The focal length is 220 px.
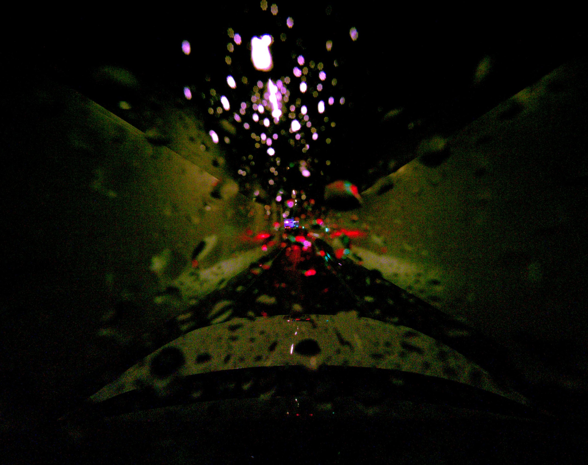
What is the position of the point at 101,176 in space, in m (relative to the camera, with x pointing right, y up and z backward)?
(-2.33, 0.63, -2.60)

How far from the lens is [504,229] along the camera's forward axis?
8.89 ft

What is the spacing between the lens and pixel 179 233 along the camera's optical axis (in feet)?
13.8

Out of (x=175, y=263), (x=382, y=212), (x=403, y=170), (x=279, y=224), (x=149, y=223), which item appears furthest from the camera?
(x=279, y=224)

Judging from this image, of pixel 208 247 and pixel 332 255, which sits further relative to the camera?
pixel 332 255

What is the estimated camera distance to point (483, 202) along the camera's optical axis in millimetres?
3023

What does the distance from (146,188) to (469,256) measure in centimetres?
499

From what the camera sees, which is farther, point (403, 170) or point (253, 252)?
point (253, 252)

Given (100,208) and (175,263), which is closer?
(100,208)

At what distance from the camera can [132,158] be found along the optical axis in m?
3.08

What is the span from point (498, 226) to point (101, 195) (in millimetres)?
4900

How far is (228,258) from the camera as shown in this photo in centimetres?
700

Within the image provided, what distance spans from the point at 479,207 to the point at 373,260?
16.0ft

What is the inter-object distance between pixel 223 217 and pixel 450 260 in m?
5.70

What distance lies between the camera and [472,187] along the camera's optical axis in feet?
10.5

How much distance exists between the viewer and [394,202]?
585cm

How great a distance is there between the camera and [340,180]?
546 inches

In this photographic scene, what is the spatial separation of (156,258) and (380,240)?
5.99 metres

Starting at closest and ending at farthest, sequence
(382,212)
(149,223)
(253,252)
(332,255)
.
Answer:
(149,223)
(382,212)
(253,252)
(332,255)

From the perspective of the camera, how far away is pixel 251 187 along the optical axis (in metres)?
10.4

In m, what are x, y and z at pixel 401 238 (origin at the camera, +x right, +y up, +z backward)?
(2.61, -0.18, -5.53)

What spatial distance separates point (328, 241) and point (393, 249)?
1528cm

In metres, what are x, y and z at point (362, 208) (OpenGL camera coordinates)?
(2.61, 0.91, -8.85)
